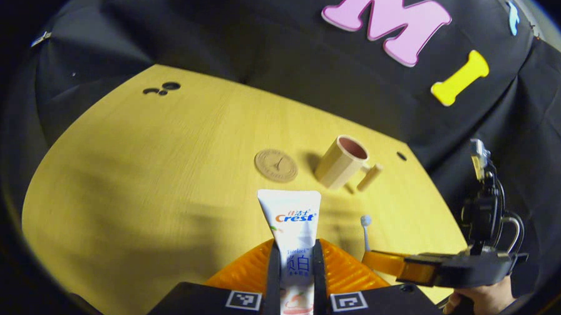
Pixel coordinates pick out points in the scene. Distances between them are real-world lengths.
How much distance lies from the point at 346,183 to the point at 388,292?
406 millimetres

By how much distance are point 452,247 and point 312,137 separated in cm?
61.2

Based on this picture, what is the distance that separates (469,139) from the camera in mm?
665

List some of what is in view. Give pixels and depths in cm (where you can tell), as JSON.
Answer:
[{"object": "toothpaste", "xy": [293, 249], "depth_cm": 12.3}, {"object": "table", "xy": [149, 174], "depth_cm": 27.2}, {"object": "coaster", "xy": [276, 166], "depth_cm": 40.1}, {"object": "toothbrush", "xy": [365, 223]}, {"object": "cup", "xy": [342, 162], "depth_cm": 36.8}]

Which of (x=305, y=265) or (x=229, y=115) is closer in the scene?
(x=305, y=265)

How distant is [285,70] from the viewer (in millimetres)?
544

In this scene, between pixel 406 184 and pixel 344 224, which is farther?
pixel 406 184

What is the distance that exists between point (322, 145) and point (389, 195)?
0.808 ft

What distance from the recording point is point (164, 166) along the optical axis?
0.968 ft

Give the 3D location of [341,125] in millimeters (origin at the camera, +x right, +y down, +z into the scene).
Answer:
(218, -132, 686)

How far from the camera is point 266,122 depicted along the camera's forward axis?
514mm

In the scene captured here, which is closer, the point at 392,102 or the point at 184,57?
the point at 184,57

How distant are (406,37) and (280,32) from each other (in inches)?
14.30

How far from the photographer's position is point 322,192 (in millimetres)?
396

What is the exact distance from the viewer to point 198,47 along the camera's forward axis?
459 mm

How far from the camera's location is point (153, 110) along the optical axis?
37.1cm

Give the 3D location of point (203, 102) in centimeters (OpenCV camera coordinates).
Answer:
(-19.9, -15.8, 46.9)

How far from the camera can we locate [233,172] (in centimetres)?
35.1
